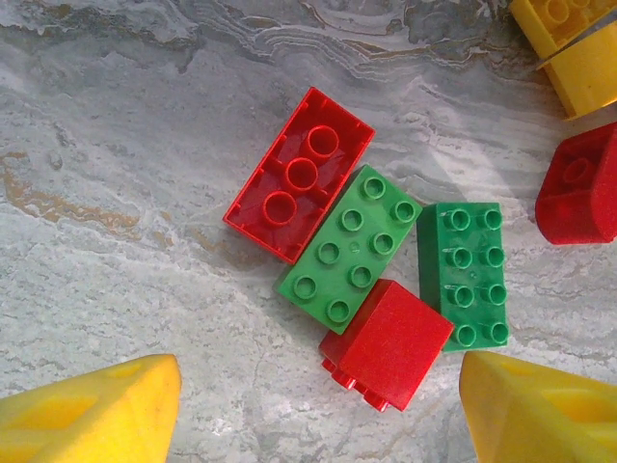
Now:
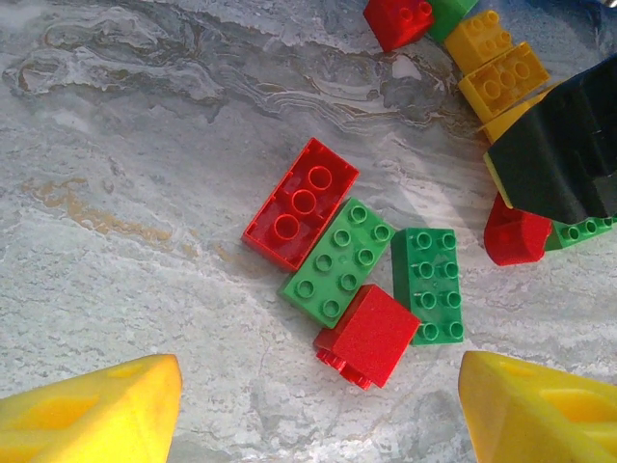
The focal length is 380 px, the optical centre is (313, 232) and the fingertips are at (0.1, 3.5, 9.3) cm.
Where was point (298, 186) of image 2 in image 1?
[296, 153]
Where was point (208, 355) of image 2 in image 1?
[191, 365]
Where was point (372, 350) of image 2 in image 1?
[390, 365]
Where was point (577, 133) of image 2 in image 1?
out of view
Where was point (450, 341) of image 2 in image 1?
[490, 346]
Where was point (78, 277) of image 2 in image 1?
[25, 276]
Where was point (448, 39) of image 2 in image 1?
out of view
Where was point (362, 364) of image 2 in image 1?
[378, 382]
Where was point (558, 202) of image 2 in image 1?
out of view
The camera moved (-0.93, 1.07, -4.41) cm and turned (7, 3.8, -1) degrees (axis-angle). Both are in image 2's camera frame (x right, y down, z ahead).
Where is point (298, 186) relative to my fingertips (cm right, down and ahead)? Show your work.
Same point in image 1: (296, 153)
Lens distortion: small
Without the rotation = (296, 153) rotated by (-7, -3.8, 1) degrees = (272, 200)
Parallax in x = 272 - 298 = -26 px
Pixels from centre = 272 - 313 = -41 px
Depth = (focal length × move right - pixels from centre × move ahead) / parallax = (380 × (-0.93) - (-41) × (-4.41)) / (-26) = (-353.4 - 180.81) / (-26) = -534.21 / (-26) = 20.5 cm
Right of the camera = (x - centre x) × depth / focal length = (298 - 313) × 20.5 / 380 = -0.8 cm
Down from the camera = (y - centre y) × depth / focal length = (186 - 232) × 20.5 / 380 = -2.5 cm
From the fingertips = (right, down, depth) - fingertips = (-0.8, -2.5, 20.5) - (0.1, 3.5, 9.3) = (-0.9, -6.0, 11.2) cm
Is that point where the fingertips would close? no
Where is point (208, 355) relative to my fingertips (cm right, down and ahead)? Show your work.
Same point in image 1: (191, 365)
Lens distortion: small
Without the rotation = (191, 365) rotated by (-7, -3.8, 1) degrees = (152, 421)
Parallax in y = 421 - 355 = 66 px
Pixels from centre = 421 - 232 = 189 px
Depth = (focal length × move down - pixels from centre × move ahead) / parallax = (380 × 1.07 - 189 × (-4.41)) / 66 = (406.6 - (-833.49)) / 66 = 1240.09 / 66 = 18.8 cm
Right of the camera = (x - centre x) × depth / focal length = (208 - 313) × 18.8 / 380 = -5.2 cm
Down from the camera = (y - centre y) × depth / focal length = (355 - 232) × 18.8 / 380 = 6.1 cm
From the fingertips = (right, down, depth) - fingertips = (-5.2, 6.1, 18.8) - (0.1, 3.5, 9.3) = (-5.3, 2.6, 9.5) cm
Is that point where the fingertips would close? no
